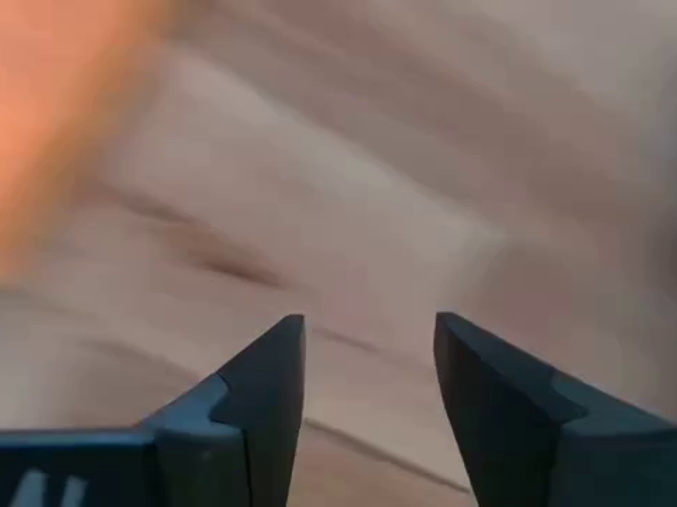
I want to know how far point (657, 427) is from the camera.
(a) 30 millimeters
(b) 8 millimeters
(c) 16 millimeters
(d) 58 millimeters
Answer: (d)
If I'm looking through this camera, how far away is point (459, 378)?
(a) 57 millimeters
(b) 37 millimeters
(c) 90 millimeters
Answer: (c)
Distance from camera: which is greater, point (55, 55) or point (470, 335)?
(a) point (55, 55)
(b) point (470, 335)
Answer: (a)
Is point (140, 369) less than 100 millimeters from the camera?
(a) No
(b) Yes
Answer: (a)
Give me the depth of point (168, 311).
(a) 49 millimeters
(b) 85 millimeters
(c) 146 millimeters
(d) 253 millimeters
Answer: (c)
